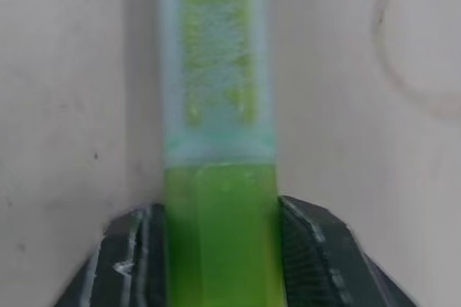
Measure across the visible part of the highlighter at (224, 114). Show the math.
Physical span ≈ 2.3 cm
Edge pixels: (164, 117), (273, 112)
Span in the image = sqrt((273 - 164)^2 + (117 - 112)^2) = 109 px
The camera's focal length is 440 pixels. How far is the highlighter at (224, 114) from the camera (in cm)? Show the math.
Distance from the camera = focal length * physical span / span in the image = 440 * 2.3 / 109 = 9.3 cm
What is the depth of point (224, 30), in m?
0.092
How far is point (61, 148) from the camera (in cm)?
10.3
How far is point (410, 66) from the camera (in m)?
0.119
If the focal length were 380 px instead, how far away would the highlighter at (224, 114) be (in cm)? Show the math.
Distance from the camera = focal length * physical span / span in the image = 380 * 2.3 / 109 = 8.0 cm
